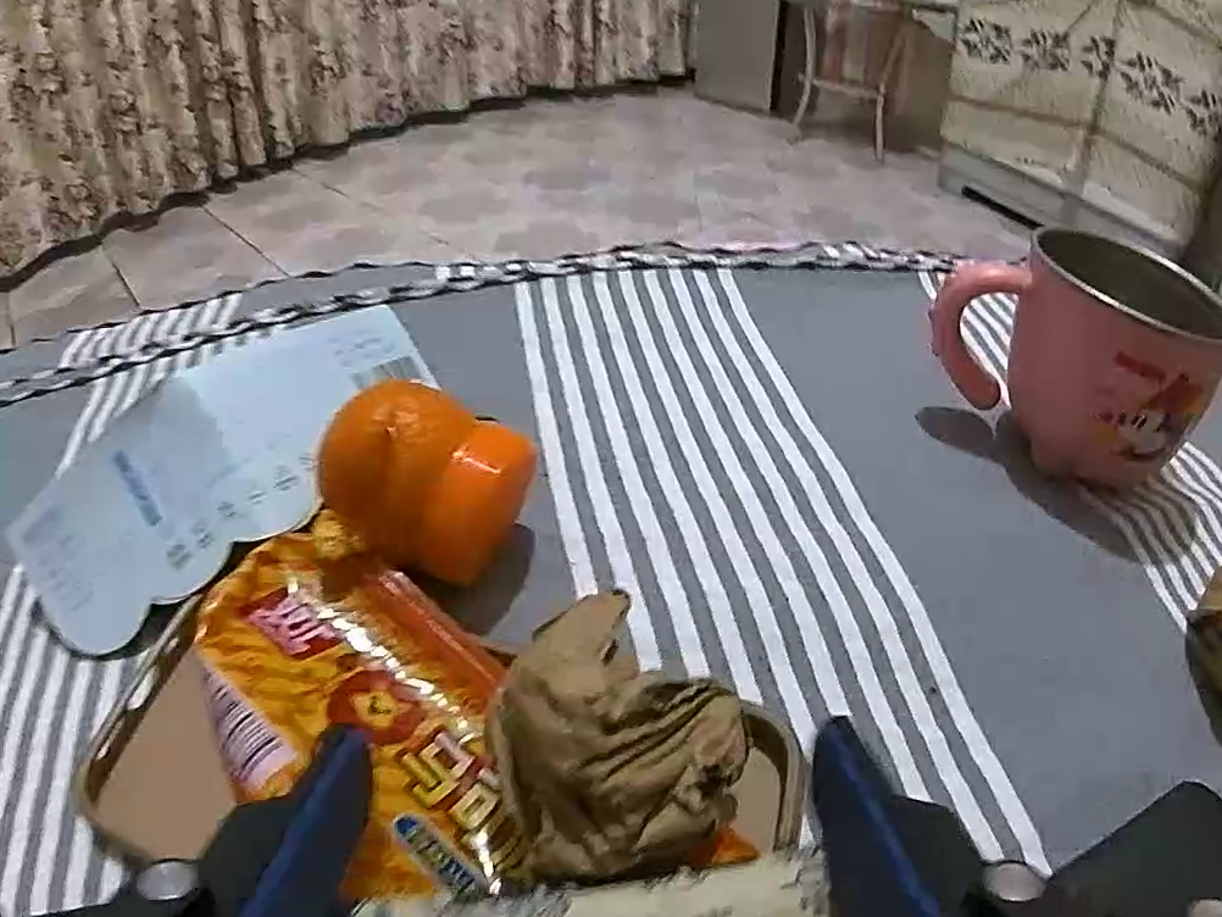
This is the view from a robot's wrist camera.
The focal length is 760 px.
If the orange fruit @ <422, 474> and the pink mug swapped places, which one would move leftward in the picture, the orange fruit @ <422, 474> or the pink mug? Return JSON.
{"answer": "the pink mug"}

Which way, right or left in the camera's view, would the orange fruit @ <422, 474> move if kicked on the side turned away from the crumpled brown paper wad? Return JSON.
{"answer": "right"}

If the orange snack packet @ <356, 679> and the pink mug traded places, would the pink mug end up to the left or right of the orange snack packet @ <356, 679>? Return JSON.
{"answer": "left"}

If the arm picks up the orange snack packet @ <356, 679> and sets it down on the crumpled brown paper wad, is its sideways motion in the image rightward? Return JSON.
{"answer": "yes"}

If the orange fruit @ <422, 474> were perfectly sharp in this shot, would any blur on the crumpled brown paper wad come from it being behind the focus or in front of the focus? Return JSON.
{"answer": "in front of the focus"}

Under the rule 'ignore the crumpled brown paper wad unless it is the nearer of it and the orange fruit @ <422, 474> to the lens', is the crumpled brown paper wad ignored? Return JSON.
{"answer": "no"}

